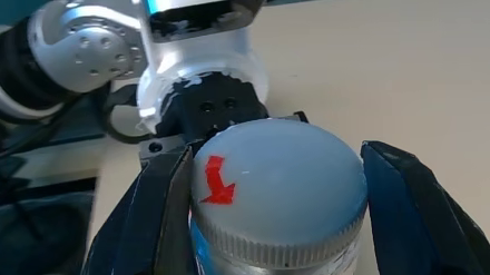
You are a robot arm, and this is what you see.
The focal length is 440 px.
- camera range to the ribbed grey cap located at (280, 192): 12 cm
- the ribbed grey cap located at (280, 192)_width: 5 cm
